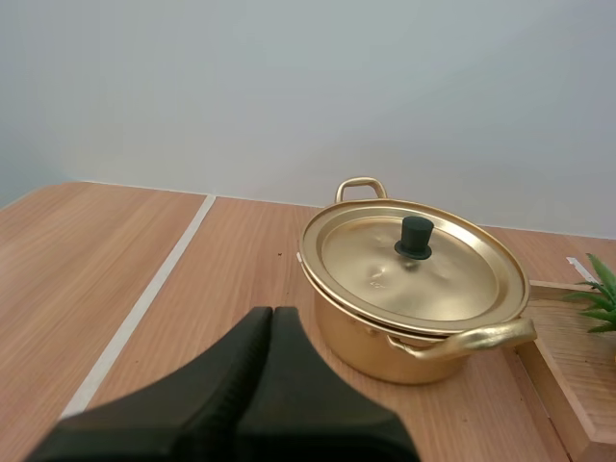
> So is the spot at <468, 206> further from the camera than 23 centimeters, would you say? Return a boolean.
True
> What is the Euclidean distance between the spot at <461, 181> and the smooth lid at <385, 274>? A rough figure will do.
Approx. 26 centimeters.
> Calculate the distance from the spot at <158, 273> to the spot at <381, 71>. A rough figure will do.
Approx. 31 centimeters.
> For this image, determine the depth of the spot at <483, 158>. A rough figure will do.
Approx. 45 centimeters.
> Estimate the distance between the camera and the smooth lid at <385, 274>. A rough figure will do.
Approx. 26 centimeters.
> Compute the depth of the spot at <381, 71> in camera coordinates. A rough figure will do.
Approx. 40 centimeters.
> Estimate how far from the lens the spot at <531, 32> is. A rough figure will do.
Approx. 37 centimeters.
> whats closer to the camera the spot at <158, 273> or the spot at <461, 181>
The spot at <158, 273>.
